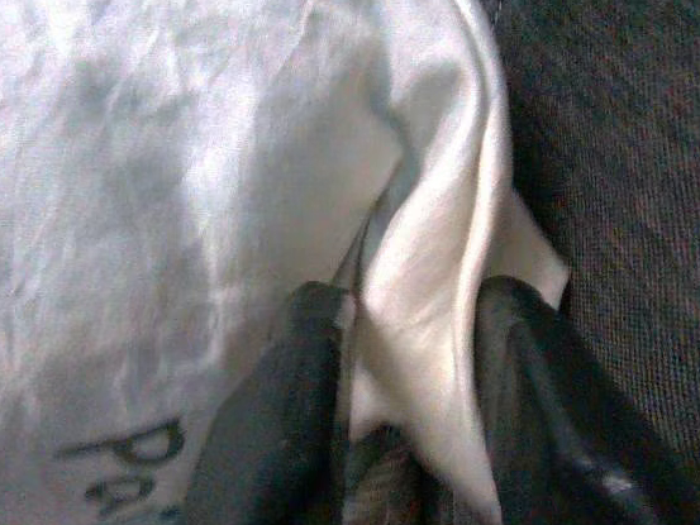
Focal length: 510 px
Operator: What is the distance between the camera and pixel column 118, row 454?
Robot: That's 10.6 centimeters.
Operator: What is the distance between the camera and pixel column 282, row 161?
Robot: That's 9.6 centimeters.
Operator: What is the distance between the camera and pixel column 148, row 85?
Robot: That's 9.3 centimeters.
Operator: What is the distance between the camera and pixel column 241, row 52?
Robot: That's 9.5 centimeters.
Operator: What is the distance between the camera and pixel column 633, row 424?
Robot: That's 5.9 centimeters.
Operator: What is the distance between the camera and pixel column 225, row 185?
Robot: That's 9.3 centimeters.
